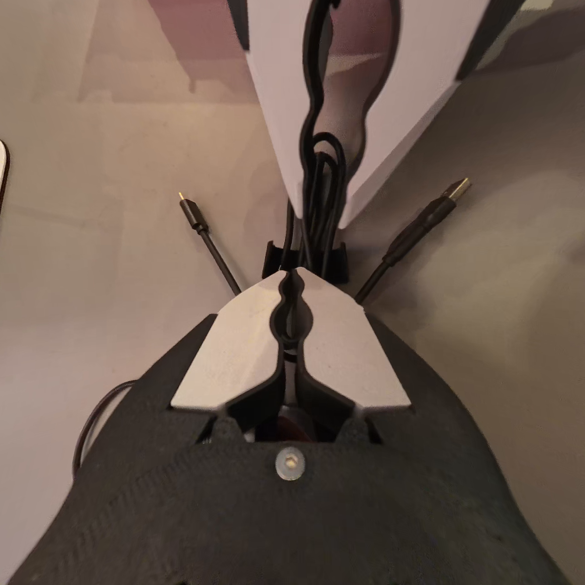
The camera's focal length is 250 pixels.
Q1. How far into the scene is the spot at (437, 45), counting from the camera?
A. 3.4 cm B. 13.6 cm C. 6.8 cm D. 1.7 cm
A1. C. 6.8 cm

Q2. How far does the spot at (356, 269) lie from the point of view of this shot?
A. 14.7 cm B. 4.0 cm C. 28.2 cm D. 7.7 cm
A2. A. 14.7 cm

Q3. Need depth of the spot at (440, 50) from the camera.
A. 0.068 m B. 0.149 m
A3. A. 0.068 m

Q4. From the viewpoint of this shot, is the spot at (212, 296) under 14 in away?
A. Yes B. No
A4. A. Yes

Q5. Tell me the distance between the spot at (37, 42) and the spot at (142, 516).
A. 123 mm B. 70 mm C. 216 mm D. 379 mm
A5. D. 379 mm

